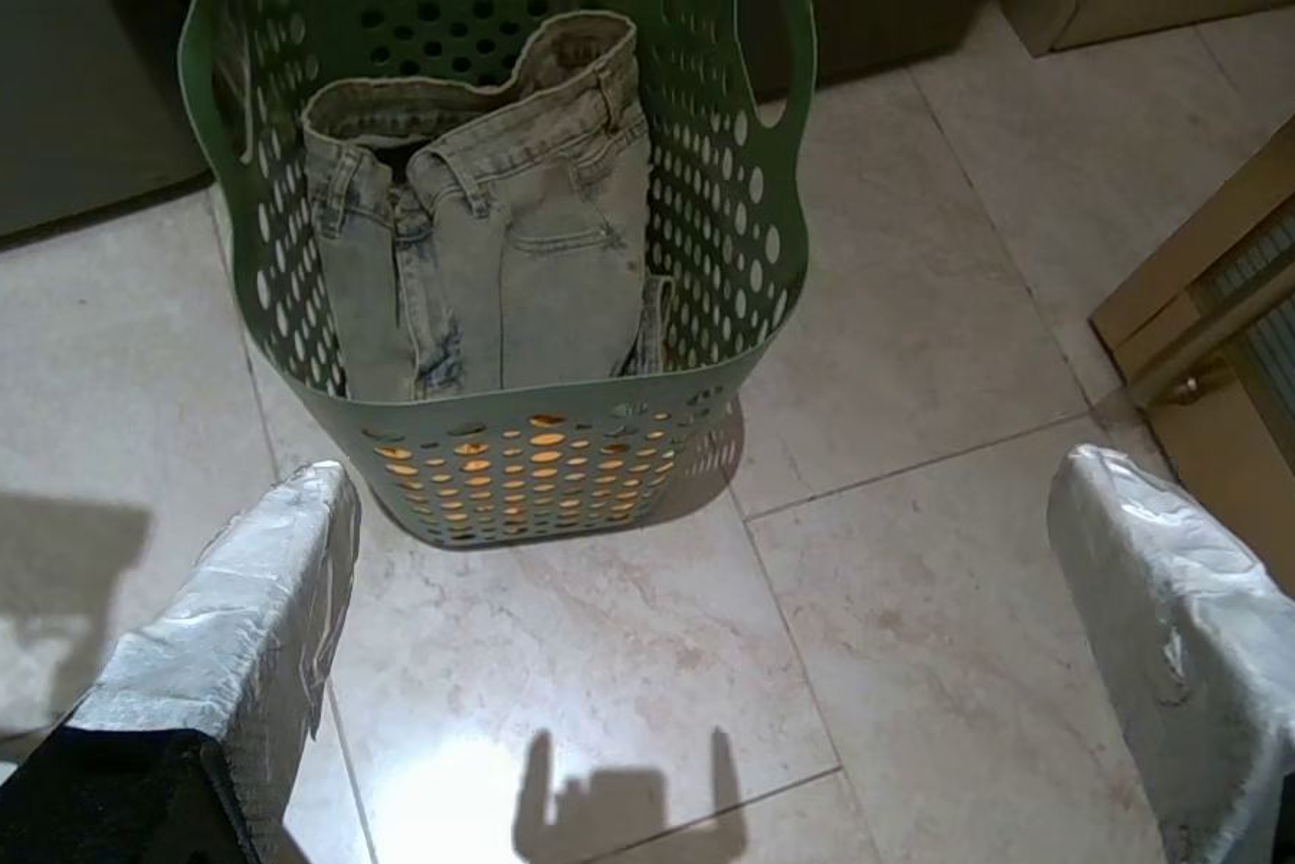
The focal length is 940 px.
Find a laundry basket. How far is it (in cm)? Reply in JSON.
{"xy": [540, 461], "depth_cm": 53.4}
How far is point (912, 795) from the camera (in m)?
0.706
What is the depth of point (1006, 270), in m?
0.870
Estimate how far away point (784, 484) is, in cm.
77.6
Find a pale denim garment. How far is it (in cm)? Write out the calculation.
Location: (482, 249)
Edges: (319, 229), (647, 188)
Apparent size = √((647 − 319)² + (229 − 188)²) = 331 px
Actual size ≈ 23.7 cm
Distance = focal length × actual size ÷ apparent size = 940 × 23.7 ÷ 331 = 67.3 cm
